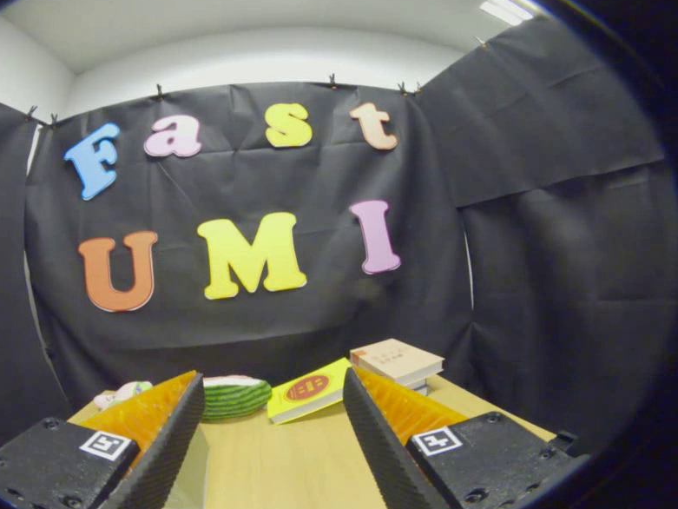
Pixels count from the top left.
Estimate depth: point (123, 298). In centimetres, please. 76.7 cm.
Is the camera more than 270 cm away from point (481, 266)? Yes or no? No.
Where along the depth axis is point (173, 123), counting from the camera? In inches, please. 36.0 in.
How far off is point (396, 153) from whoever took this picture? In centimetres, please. 115.7 cm.
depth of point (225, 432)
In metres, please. 0.457 m.
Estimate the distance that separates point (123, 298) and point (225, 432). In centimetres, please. 67.4 cm.
